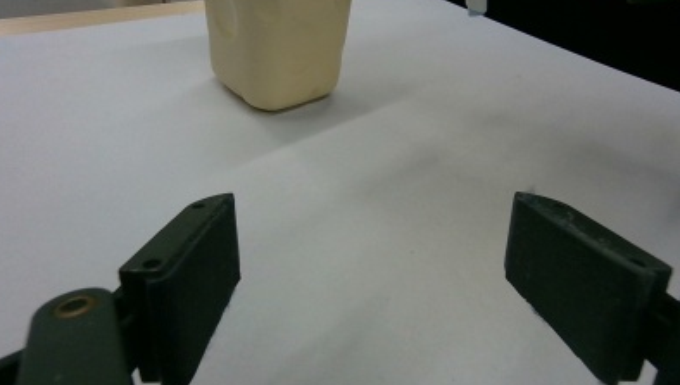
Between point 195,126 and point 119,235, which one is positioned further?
point 195,126

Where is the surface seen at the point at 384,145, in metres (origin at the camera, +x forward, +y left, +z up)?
(0.274, -0.032, 0.034)

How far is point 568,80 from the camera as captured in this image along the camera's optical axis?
42.3cm

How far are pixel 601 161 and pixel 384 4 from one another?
1.208 feet

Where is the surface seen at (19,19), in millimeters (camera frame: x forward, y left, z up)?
(380, 325, 176)

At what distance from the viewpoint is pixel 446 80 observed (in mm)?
374

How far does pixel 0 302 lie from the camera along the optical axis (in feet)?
0.50

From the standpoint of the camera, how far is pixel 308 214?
0.697ft

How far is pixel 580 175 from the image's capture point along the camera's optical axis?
284mm

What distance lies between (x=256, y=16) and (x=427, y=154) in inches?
5.79

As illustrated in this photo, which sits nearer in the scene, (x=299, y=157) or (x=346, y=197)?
(x=346, y=197)

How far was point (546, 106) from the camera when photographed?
36.5 centimetres

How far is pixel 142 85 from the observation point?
287 mm

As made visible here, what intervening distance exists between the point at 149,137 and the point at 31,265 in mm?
103

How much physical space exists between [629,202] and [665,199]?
3.6 centimetres

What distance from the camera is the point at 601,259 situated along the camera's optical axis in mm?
71

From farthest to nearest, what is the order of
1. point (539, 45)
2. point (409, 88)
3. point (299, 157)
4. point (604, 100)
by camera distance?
point (539, 45) → point (604, 100) → point (409, 88) → point (299, 157)

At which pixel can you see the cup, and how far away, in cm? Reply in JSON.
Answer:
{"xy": [275, 37], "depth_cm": 23.4}
